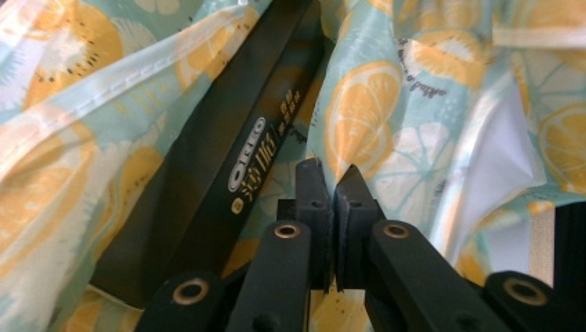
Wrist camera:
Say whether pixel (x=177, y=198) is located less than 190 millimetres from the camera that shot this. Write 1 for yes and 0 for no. 1
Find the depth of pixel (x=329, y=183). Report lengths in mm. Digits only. 92
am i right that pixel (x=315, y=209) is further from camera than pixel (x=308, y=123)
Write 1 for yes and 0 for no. 0
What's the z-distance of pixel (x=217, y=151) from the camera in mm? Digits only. 138
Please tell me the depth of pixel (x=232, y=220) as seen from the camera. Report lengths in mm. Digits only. 157
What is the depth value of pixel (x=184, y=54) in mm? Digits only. 127
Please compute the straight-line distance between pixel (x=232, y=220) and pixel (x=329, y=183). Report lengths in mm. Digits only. 81
